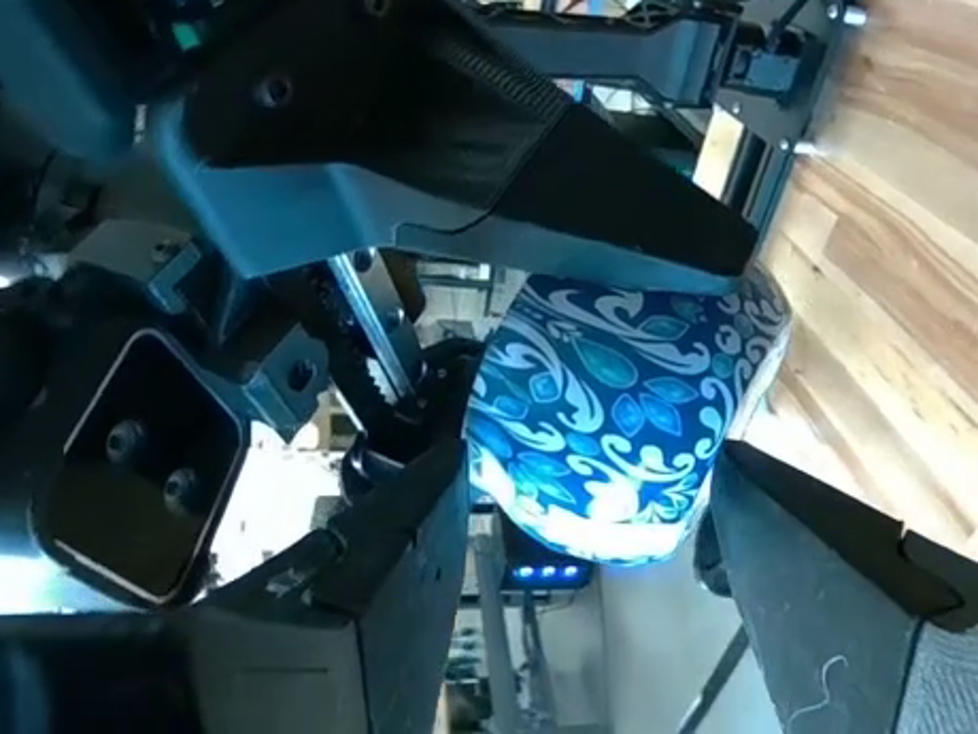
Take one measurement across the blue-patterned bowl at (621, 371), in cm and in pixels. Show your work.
Physical size ≈ 3.9 cm
Edges: (499, 325), (720, 444)
Size in the image = √((720 - 499)² + (444 - 325)²) = 251 px
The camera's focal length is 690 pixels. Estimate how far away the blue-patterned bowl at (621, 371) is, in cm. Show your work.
Distance from the camera = focal length · physical size / size in the image = 690 · 3.9 / 251 = 10.7 cm
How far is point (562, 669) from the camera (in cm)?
362.4
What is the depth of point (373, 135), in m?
0.113
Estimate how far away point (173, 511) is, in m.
0.147
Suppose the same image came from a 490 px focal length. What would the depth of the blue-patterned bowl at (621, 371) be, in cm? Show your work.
Distance from the camera = focal length · physical size / size in the image = 490 · 3.9 / 251 = 7.6 cm
